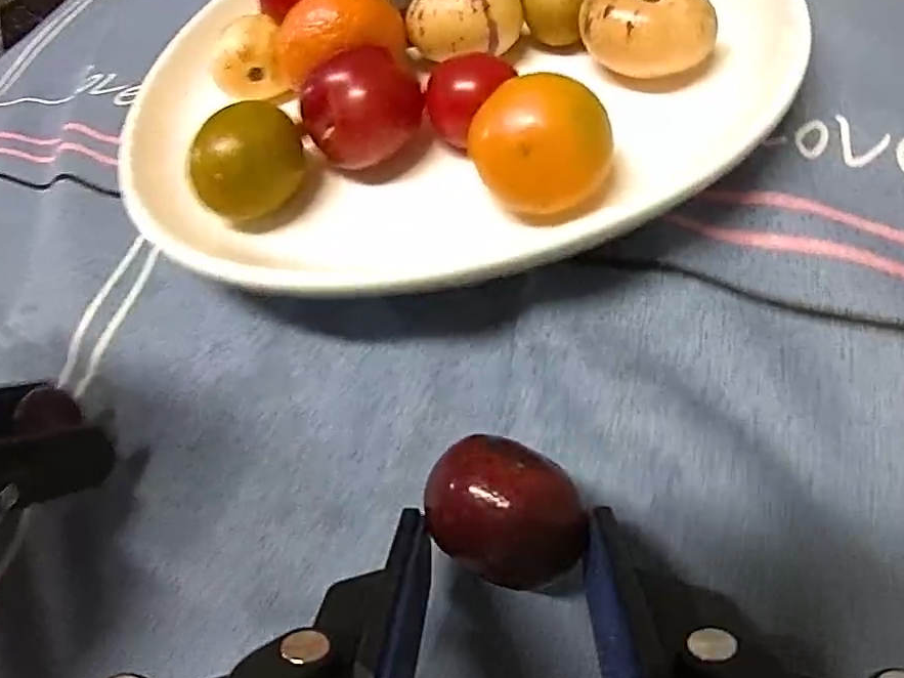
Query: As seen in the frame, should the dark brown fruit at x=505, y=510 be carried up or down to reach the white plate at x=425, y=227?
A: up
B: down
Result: A
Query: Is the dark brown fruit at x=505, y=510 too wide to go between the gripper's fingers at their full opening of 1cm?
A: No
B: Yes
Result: B
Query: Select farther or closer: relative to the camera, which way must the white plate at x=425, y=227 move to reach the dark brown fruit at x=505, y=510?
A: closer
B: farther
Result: A
